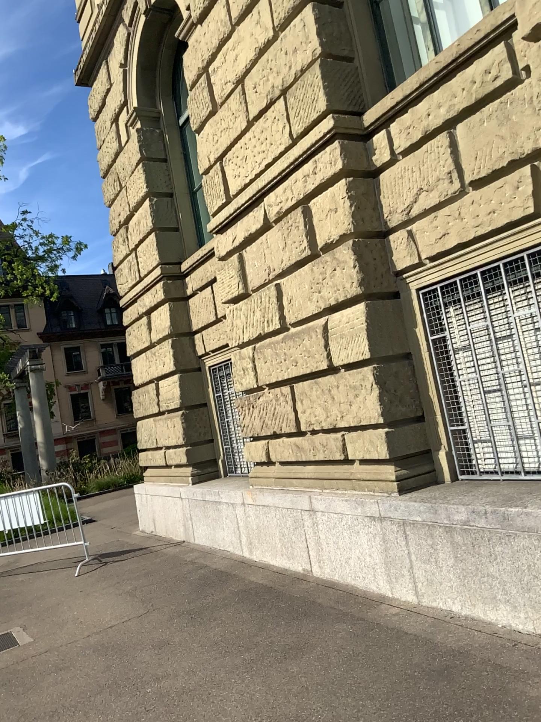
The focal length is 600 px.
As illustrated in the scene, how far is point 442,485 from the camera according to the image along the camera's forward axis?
15.2 feet

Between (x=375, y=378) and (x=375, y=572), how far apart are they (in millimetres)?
1472

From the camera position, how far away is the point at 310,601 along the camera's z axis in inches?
180

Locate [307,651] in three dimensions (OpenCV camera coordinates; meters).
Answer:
(0.24, 1.87, 3.77)

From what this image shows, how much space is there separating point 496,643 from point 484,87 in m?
3.45

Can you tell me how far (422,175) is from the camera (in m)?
4.49

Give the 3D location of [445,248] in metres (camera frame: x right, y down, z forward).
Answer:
(1.29, -0.77, 4.39)

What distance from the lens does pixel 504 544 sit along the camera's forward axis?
3.55 meters

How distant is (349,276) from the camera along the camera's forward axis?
4.91 meters

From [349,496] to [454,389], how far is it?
3.94 ft

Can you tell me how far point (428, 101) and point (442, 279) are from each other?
1295 mm

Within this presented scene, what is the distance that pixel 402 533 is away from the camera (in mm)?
4324

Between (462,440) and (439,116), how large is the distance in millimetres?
2432

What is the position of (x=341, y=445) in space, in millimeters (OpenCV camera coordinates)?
(590, 759, 4938)

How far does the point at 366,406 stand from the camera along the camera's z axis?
15.6 feet

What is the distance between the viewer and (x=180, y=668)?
380 centimetres

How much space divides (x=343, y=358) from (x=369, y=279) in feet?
2.18

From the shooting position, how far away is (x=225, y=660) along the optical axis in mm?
3844

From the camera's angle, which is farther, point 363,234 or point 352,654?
point 363,234
